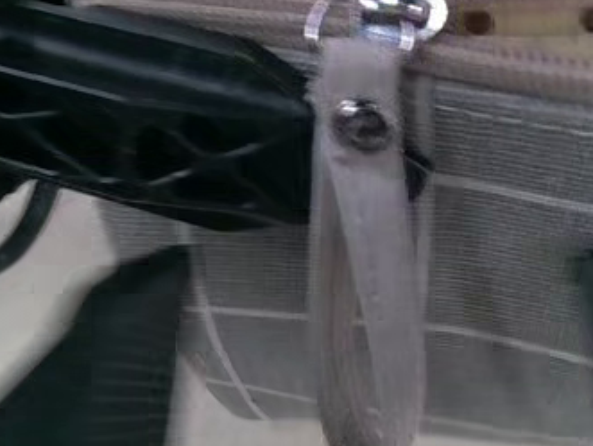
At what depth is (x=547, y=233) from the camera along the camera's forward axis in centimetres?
10.9

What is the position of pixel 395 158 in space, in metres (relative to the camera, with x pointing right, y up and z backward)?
(0.013, 0.008, -0.090)

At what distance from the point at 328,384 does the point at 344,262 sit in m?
0.022

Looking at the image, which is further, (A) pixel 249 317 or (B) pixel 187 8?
(A) pixel 249 317

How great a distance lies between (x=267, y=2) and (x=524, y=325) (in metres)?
0.071

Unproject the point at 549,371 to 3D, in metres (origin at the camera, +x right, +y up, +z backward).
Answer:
(0.048, -0.028, -0.132)

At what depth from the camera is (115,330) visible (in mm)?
78

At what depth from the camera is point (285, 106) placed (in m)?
0.093

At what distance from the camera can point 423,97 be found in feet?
0.325

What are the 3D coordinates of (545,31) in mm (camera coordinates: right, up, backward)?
(39, 30, -108)

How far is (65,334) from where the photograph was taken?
0.257ft

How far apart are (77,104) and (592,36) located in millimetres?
78

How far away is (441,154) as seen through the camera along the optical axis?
0.342ft

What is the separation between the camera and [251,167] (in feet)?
0.316

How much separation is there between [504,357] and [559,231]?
0.034 m

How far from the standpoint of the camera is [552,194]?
0.342 ft

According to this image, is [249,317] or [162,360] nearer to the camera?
[162,360]

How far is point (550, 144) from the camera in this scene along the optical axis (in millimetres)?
100

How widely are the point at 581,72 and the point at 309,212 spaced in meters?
0.041

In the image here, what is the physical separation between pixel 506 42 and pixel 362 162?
0.110 feet
